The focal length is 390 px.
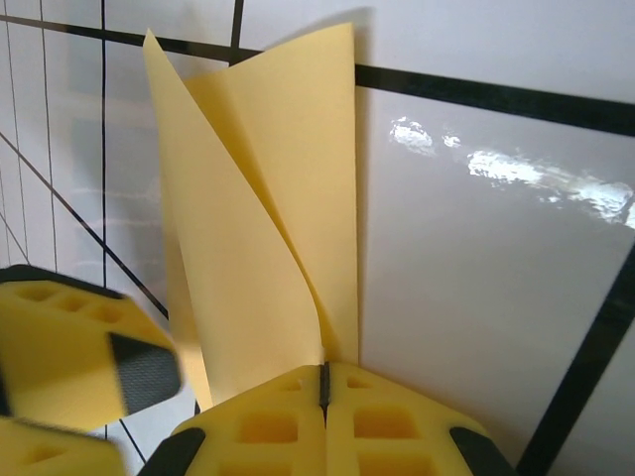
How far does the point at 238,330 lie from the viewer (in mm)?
110

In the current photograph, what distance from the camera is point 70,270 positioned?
25.8cm

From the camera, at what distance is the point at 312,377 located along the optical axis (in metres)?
0.081

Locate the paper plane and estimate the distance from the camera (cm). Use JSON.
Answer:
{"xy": [268, 218], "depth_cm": 9.9}

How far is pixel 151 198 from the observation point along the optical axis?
0.155m

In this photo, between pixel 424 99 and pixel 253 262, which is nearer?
pixel 424 99

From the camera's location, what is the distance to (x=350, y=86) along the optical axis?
79 mm

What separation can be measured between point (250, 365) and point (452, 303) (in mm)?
63

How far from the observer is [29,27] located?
24.8 centimetres

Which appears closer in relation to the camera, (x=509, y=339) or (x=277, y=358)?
(x=509, y=339)

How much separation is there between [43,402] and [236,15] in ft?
0.426

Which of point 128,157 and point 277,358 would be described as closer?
point 277,358

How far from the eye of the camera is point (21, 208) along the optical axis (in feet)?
1.156

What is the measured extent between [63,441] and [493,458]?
0.262 ft

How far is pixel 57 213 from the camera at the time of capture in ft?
0.866

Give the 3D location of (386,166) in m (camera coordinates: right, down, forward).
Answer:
(0.014, -0.015, 0.077)

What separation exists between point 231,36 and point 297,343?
0.084 meters

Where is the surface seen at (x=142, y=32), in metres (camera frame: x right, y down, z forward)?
(-0.064, -0.077, 0.142)
